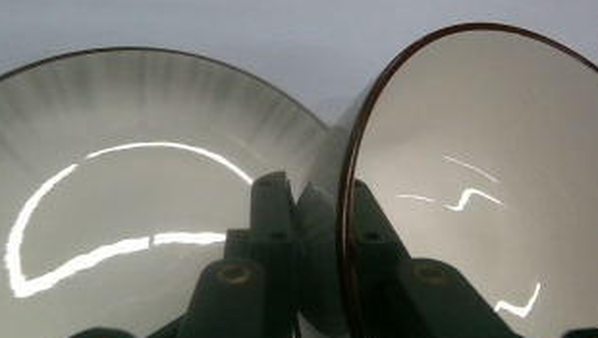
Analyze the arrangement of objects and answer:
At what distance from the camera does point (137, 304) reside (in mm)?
154

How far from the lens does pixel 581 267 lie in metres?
0.170

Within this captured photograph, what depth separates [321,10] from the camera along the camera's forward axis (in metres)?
0.269

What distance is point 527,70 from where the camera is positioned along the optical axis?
13.9cm

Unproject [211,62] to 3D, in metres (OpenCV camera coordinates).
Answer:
(-0.037, -0.044, 0.174)

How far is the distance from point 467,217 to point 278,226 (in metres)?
0.117

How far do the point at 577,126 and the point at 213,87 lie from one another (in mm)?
138

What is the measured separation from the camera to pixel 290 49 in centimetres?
24.3

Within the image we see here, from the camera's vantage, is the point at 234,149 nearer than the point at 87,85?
No

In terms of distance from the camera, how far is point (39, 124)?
14.3cm

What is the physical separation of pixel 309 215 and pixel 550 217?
0.429 ft

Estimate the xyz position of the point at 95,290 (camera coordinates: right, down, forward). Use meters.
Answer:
(-0.076, 0.045, 0.149)

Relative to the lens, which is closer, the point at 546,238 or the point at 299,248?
the point at 299,248

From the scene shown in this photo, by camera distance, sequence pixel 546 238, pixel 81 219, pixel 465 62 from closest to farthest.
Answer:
pixel 465 62
pixel 81 219
pixel 546 238

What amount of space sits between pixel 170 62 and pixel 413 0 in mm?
221

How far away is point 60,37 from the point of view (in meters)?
0.181

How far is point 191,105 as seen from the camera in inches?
6.90

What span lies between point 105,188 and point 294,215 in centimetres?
10.3

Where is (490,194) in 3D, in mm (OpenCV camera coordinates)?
(78, 10, 177)

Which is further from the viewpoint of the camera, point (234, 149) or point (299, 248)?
point (234, 149)

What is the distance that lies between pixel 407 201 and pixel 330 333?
0.345ft

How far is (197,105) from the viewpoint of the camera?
177 millimetres

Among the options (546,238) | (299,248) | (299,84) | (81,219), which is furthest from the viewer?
(299,84)
